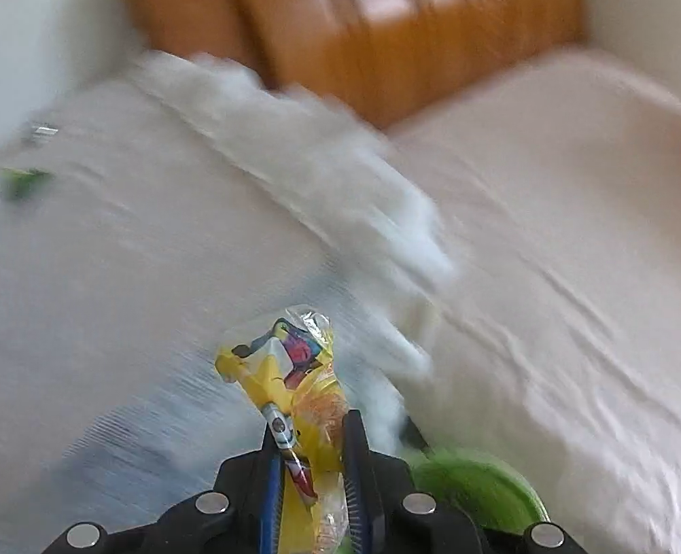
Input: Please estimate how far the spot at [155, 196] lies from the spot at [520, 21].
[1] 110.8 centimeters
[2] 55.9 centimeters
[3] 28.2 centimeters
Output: 1
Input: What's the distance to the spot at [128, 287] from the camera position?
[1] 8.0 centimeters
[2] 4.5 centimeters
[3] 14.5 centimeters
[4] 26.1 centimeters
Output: 4
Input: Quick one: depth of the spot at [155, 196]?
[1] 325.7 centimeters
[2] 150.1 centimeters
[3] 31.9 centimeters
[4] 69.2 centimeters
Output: 3
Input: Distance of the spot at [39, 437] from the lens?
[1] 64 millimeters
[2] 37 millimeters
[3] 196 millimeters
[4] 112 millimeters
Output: 3
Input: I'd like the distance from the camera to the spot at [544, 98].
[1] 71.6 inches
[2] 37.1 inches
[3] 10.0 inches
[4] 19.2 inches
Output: 2
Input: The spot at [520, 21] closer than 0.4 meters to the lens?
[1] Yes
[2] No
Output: 2
